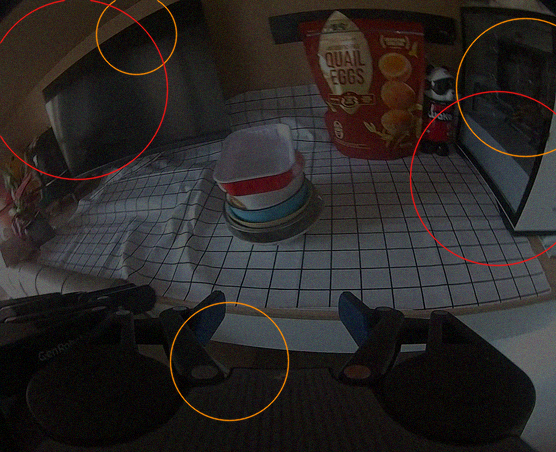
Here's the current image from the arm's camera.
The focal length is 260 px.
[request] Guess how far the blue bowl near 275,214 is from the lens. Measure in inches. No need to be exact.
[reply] 16 inches
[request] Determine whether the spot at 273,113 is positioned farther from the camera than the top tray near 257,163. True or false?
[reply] True
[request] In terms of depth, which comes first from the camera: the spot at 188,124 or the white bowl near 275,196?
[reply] The white bowl near 275,196
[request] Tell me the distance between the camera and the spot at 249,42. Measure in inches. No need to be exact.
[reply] 23 inches
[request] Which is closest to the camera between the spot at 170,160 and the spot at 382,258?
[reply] The spot at 382,258
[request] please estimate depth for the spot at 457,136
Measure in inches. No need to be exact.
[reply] 23 inches
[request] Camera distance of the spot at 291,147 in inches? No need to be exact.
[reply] 15 inches
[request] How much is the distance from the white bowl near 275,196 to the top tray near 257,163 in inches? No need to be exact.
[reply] 3 inches
